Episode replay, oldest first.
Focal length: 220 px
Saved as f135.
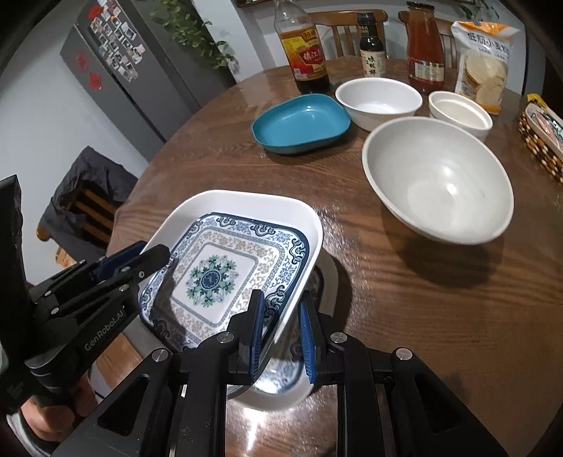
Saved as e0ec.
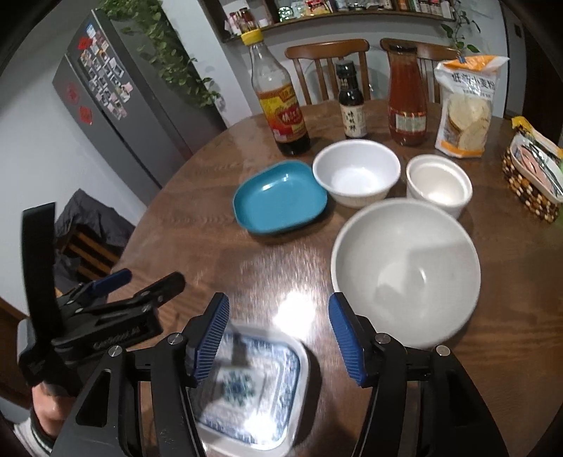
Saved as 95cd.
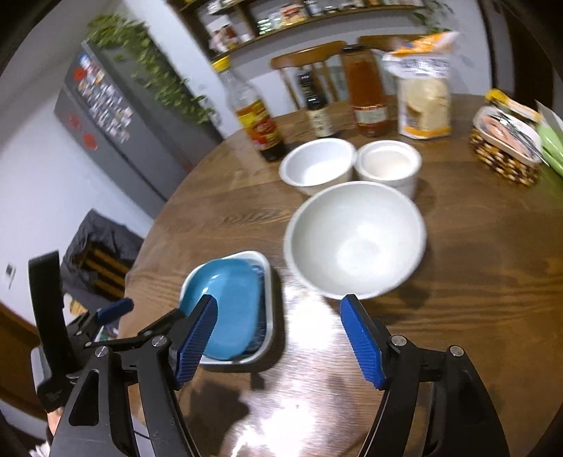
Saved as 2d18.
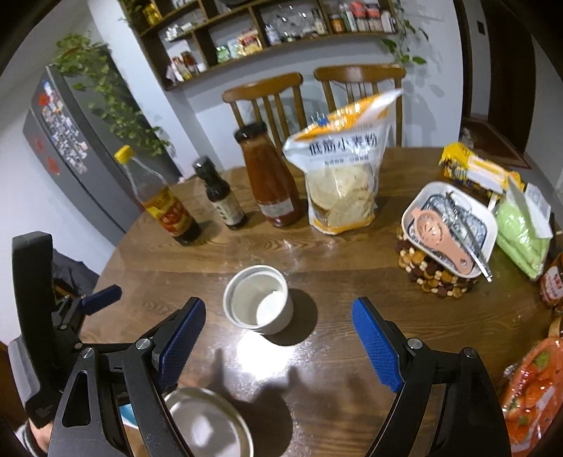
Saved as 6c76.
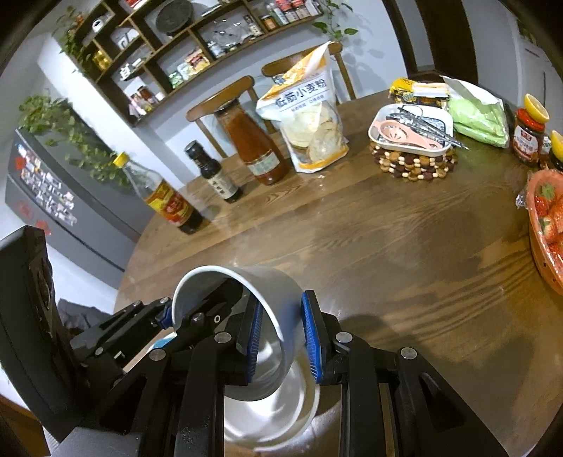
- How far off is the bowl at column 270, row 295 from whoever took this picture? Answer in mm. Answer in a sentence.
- It's about 100 mm away.
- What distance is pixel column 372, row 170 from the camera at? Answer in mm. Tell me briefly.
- 324 mm or so.
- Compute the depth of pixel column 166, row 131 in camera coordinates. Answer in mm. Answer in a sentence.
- It's about 1176 mm away.
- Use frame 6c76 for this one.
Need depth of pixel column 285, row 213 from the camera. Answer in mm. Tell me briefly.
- 361 mm.
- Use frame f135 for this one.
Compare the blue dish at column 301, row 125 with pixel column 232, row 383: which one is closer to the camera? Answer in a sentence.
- Pixel column 232, row 383 is the nearer one.
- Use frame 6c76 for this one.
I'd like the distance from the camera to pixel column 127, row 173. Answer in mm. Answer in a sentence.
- I'd estimate 331 mm.
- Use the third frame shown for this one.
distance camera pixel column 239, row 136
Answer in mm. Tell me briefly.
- Roughly 617 mm from the viewpoint.
